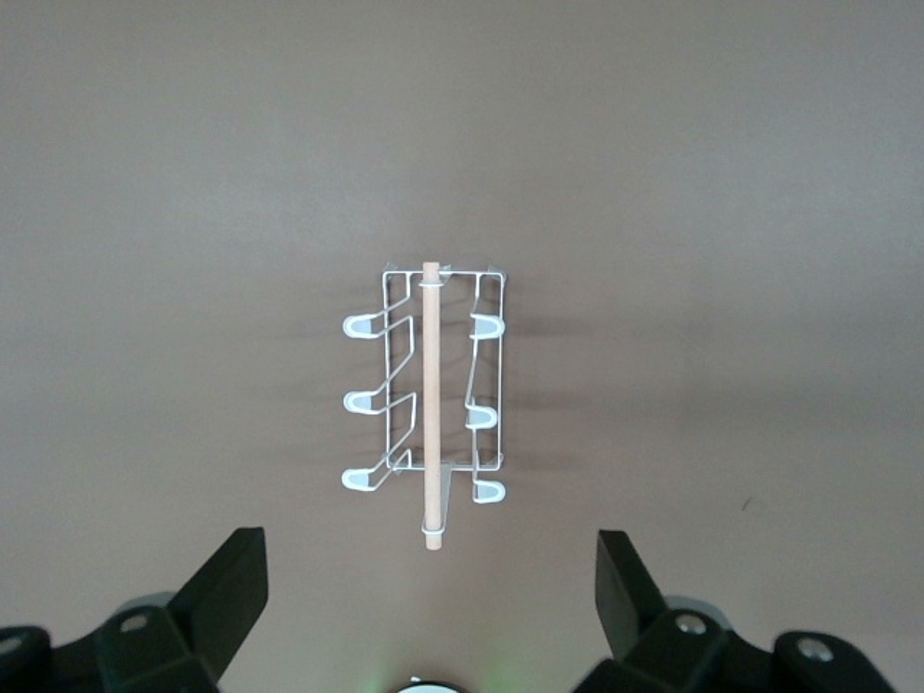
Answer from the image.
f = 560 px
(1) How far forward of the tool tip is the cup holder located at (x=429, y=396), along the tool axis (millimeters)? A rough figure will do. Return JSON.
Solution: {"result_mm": 303}
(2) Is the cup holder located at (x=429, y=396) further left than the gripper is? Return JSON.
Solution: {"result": true}
